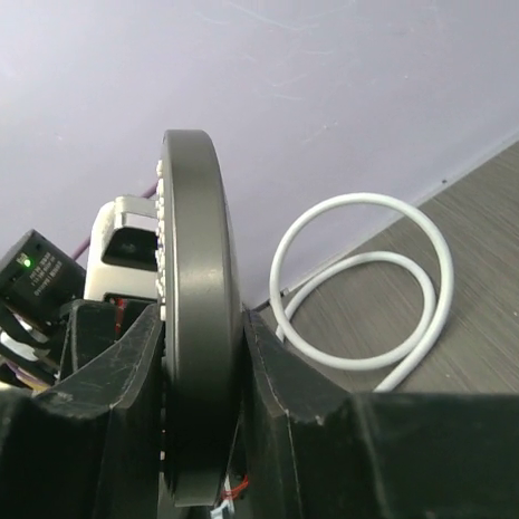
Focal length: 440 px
remaining end effector advance to the white shower hose located at 416,346 (m)	0.178
the white shower hose located at 416,346 left or right of hand	right
